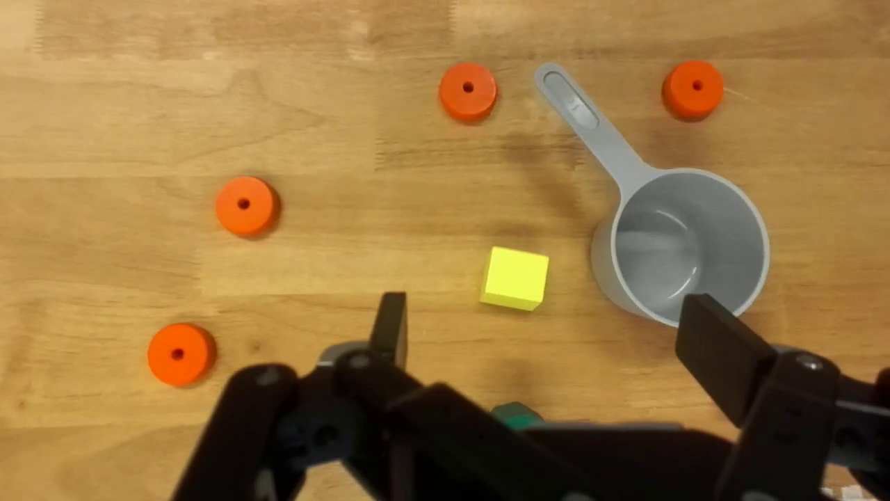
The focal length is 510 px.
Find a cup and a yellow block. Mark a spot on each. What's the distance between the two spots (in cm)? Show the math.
Cup: at (608, 278), depth ≈ 28.6 cm
Yellow block: at (514, 278), depth ≈ 29.5 cm
Difference in the image plane ≈ 5.1 cm
Depth difference = 29.5 - 28.6 = 0.9 cm
Total distance = sqrt(difference in the image plane^2 + depth difference^2) = sqrt(5.1^2 + 0.9^2) = 5.2 cm
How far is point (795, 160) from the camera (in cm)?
33.9
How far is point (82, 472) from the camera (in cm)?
30.3
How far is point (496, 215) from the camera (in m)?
0.328
